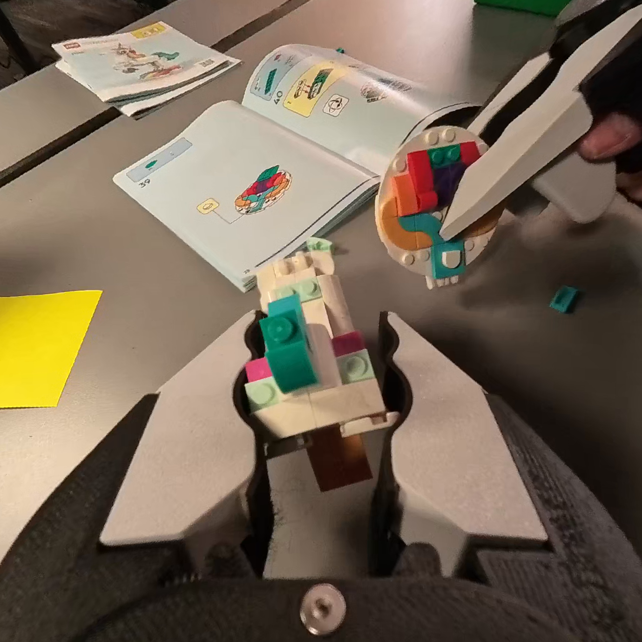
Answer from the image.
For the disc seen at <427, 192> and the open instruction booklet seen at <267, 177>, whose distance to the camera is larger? the open instruction booklet
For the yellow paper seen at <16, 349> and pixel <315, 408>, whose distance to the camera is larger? the yellow paper seen at <16, 349>
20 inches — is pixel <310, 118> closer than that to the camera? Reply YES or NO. YES
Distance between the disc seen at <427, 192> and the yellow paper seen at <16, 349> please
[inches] 9.3 inches
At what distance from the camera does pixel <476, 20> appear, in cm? 39.7 centimetres
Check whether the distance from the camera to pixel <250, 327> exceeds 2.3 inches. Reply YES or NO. YES
